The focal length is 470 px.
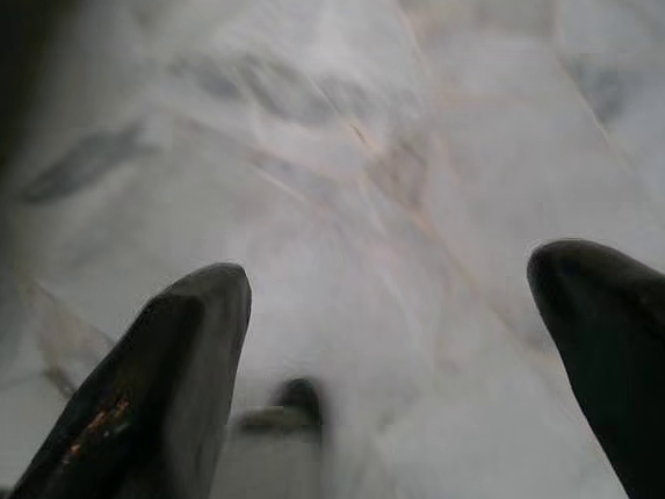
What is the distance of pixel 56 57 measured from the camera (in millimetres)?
850

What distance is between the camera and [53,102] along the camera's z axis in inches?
33.57

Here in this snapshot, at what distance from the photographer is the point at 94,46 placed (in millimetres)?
848

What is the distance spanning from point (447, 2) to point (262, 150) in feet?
1.24

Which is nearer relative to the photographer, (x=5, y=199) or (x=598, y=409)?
(x=598, y=409)

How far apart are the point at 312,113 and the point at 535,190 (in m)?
0.34

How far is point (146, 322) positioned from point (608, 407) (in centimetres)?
7.6

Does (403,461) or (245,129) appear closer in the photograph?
(403,461)

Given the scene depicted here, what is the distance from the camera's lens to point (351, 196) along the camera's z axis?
67.8cm

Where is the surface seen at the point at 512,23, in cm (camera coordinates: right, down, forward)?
(28.5, -35.8, 75.6)

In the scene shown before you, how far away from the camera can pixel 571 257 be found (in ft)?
0.29

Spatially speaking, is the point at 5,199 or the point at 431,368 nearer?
the point at 431,368

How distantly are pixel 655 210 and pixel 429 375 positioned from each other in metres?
0.40

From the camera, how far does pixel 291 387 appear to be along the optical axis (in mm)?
627

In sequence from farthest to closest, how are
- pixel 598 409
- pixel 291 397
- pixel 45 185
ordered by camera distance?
pixel 45 185 → pixel 291 397 → pixel 598 409

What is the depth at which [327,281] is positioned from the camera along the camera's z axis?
65.6 cm

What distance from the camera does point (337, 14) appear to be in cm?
75.4

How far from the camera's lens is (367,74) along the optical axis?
0.72 metres

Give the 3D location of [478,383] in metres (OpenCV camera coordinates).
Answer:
(0.193, 0.176, 0.627)

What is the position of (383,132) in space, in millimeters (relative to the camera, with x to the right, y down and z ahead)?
(75, -171, 695)

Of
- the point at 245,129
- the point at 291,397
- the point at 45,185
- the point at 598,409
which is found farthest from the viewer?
the point at 45,185

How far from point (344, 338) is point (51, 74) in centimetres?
71.9

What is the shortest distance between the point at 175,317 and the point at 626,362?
6.8cm
